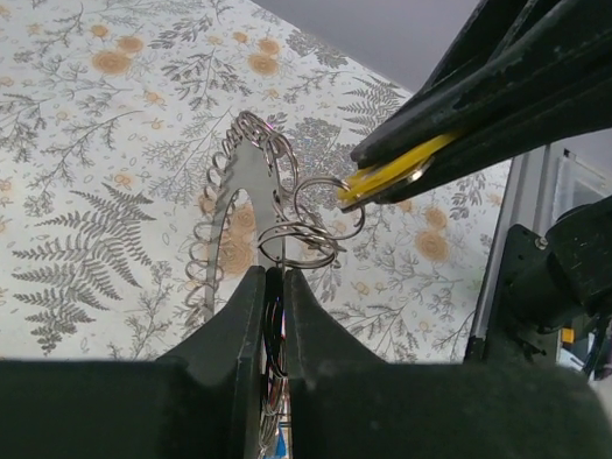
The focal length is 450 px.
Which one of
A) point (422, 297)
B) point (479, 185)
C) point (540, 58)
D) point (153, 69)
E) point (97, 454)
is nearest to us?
point (97, 454)

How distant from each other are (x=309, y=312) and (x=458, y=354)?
368 millimetres

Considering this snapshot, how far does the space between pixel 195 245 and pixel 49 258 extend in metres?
0.118

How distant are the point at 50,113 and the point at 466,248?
45.4 cm

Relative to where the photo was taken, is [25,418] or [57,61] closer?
[25,418]

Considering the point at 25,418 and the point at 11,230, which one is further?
the point at 11,230

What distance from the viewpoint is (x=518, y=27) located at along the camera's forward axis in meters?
0.105

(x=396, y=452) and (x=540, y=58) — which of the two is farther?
(x=540, y=58)

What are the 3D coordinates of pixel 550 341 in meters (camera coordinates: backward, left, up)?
(-0.460, -0.242, -0.111)

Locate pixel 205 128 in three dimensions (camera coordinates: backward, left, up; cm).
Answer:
(-48.0, 10.8, 10.8)

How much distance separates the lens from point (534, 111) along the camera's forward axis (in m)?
0.092

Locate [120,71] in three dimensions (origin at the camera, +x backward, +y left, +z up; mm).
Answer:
(-485, 205, 174)

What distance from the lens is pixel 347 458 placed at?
1.23 inches

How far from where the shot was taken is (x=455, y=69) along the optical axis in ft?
0.397

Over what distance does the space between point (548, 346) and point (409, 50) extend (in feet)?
1.455

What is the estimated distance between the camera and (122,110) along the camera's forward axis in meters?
0.458

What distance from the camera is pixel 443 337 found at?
43.5 centimetres

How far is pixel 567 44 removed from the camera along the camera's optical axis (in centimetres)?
8.5

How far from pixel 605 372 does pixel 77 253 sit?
516 mm

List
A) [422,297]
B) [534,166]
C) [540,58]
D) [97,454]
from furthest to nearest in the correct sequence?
[534,166]
[422,297]
[540,58]
[97,454]

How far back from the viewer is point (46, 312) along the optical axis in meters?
0.330

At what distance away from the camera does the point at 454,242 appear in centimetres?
50.7

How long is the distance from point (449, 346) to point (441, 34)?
1.443ft
